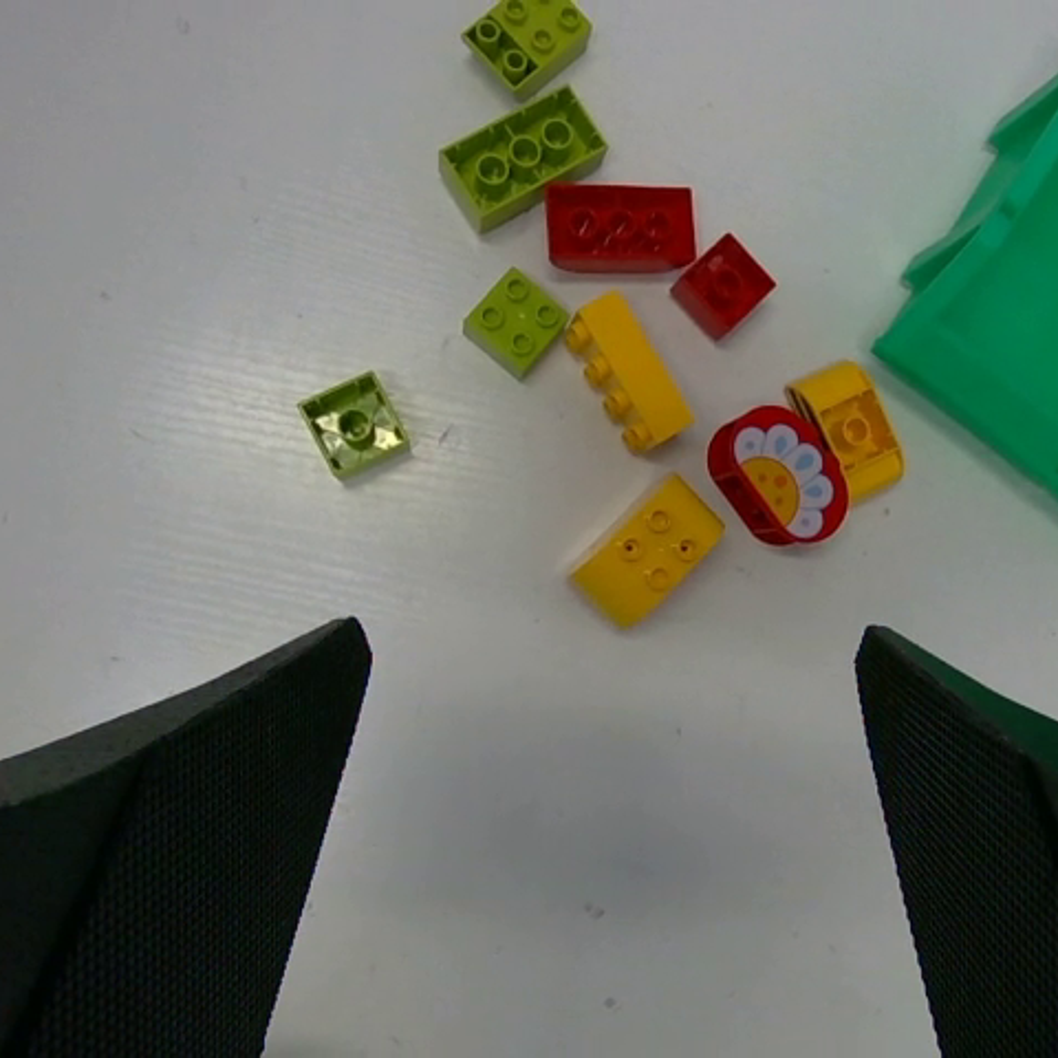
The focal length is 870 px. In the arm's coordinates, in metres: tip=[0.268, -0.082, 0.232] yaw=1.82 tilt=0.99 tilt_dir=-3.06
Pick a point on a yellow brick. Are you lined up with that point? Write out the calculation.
Yellow brick: pixel (629, 574)
Going straight down, the gripper lands at: (506, 622)
Gap right in the picture ≈ 0.045 m
Gap up in the picture ≈ 0.019 m
Picture right, in the arm's axes = (cos(yaw), sin(yaw)) = (cos(1.82), sin(1.82)) = (-0.247, 0.969)
Picture up, in the arm's axes = (-sin(yaw), cos(yaw)) = (-0.969, -0.247)
Move = gap right × picture right + gap up × picture up = 0.045 × (-0.247, 0.969) + 0.019 × (-0.969, -0.247) = (-0.030, 0.039) m
Goal = tip + move = (0.268, -0.082) + (-0.030, 0.039) = (0.238, -0.043) m
Length of the move = √((-0.030)² + 0.039²) = 0.049 m
Lined up (within 0.02 m)? 0.049 ≥ 0.02, so no
